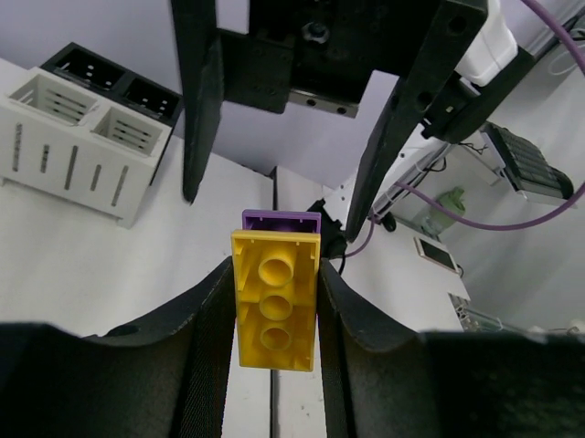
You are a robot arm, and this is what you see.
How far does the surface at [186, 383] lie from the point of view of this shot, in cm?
7.4 cm.
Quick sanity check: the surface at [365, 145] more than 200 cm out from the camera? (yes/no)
No.
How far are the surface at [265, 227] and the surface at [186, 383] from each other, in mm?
79 mm.
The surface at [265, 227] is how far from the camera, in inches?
5.7 in.
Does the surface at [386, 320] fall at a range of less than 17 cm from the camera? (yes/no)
Yes.
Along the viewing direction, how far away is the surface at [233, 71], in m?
0.207 m.
